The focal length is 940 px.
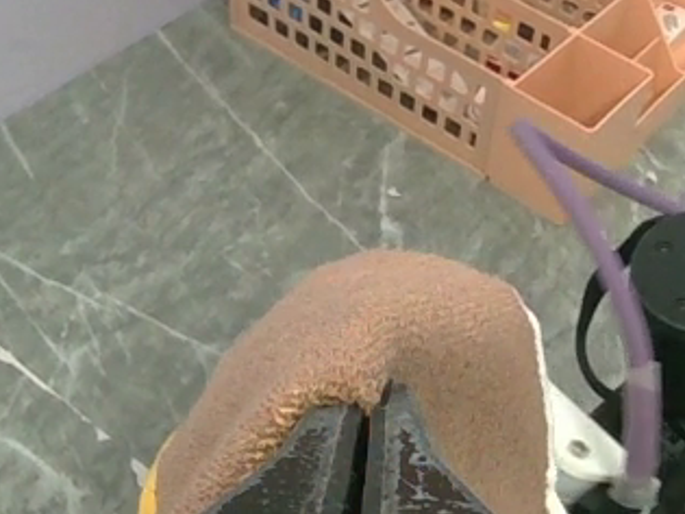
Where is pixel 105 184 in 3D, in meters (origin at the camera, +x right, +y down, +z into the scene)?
(-0.160, -0.049, 0.656)

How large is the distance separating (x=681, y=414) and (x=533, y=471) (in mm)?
174

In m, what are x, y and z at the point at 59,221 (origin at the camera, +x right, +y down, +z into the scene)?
(-0.184, -0.023, 0.633)

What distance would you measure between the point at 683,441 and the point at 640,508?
2.53 inches

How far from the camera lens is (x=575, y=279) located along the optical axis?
2.016 feet

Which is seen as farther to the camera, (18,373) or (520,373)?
(18,373)

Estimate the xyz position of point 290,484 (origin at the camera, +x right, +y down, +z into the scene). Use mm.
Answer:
(-5, 24, 99)

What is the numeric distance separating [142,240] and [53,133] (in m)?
0.123

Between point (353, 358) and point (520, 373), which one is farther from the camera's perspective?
point (520, 373)

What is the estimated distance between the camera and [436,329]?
0.516ft

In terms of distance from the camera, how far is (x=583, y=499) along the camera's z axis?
0.290 m

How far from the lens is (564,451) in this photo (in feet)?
0.946

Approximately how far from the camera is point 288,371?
0.137 metres

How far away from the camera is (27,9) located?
0.671 metres

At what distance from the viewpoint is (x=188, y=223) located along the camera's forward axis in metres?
0.635

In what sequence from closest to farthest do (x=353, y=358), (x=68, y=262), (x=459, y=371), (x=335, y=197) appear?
(x=353, y=358), (x=459, y=371), (x=68, y=262), (x=335, y=197)

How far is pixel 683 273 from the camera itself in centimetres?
32.5

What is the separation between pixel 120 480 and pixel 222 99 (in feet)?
1.035

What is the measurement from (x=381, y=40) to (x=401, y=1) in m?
0.086

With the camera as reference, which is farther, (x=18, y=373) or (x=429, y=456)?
(x=18, y=373)

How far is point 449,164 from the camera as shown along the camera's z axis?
2.239 feet

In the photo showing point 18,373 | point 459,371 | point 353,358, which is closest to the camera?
point 353,358

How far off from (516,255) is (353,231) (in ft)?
0.364
